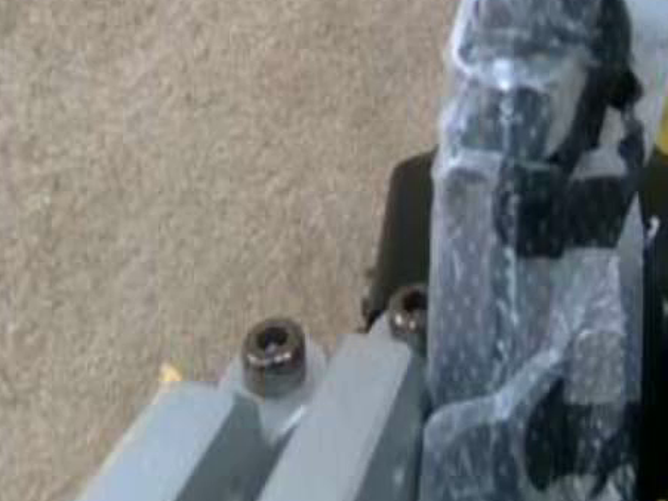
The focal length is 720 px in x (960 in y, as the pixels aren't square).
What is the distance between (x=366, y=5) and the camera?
0.334 meters

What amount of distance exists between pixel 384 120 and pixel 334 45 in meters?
0.037

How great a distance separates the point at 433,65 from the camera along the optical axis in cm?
32.4

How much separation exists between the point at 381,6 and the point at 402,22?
0.038 ft

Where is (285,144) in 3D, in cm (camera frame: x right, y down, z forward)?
(-2.1, -3.7, 34.1)

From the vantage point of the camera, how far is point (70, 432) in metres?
0.361

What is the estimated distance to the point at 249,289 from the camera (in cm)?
34.1

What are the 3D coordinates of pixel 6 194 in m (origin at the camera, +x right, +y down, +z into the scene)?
(-0.152, -0.021, 0.377)

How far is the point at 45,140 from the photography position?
0.374 meters

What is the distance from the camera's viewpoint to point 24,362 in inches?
14.53

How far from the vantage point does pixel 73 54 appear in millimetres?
373

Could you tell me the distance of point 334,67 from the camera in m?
0.337

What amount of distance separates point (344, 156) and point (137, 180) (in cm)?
9.9

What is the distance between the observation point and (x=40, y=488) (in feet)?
1.191

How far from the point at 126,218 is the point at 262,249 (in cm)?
6.7

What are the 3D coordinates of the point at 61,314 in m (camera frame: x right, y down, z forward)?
(-0.122, 0.021, 0.366)
